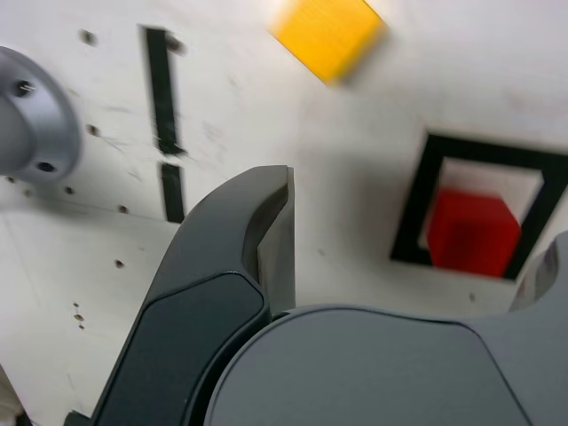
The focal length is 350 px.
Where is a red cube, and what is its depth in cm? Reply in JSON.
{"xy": [474, 232], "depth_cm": 20.3}
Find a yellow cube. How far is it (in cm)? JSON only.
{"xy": [326, 33], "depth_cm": 16.7}
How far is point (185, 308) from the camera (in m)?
0.07
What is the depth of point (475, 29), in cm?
18.6
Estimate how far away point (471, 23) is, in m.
0.18
